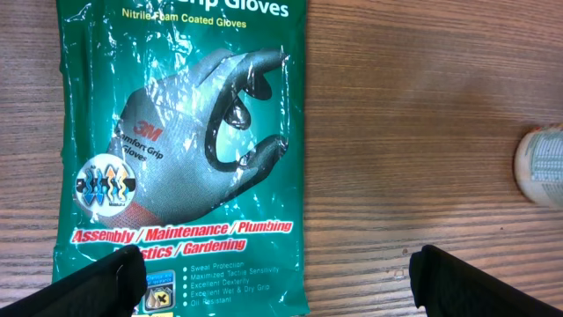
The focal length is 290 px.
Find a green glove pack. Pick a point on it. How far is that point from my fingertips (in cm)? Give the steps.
Where the fingertips would meet: at (279, 260), depth ≈ 9.5 cm
Green glove pack: at (182, 69), depth ≈ 15.3 cm
Ahead = object depth − fingertip depth = 15.3 − 9.5 = 5.8 cm
Right of the fingertips ≈ -5.3 cm
Down from the fingertips ≈ -8.2 cm
Total distance = √(ahead² + right² + down²) = √(5.8² + (-5.3)² + (-8.2)²) = 11.4 cm
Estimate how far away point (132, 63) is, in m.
0.15
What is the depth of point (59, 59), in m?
0.15
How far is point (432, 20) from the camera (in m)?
0.21
